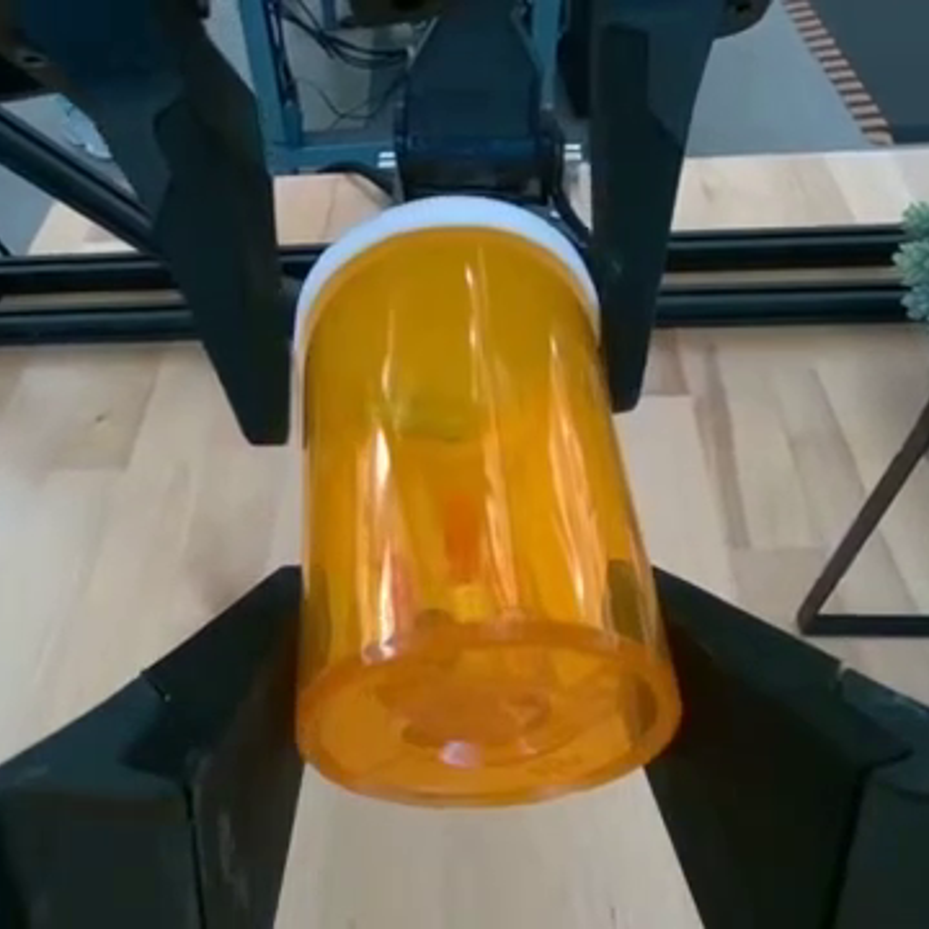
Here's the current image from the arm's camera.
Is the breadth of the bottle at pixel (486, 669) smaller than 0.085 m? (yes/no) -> Yes
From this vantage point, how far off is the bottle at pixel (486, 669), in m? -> The camera is 0.081 m from the bottle at pixel (486, 669).
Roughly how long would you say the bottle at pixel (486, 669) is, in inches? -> My estimate is 3.1 in.
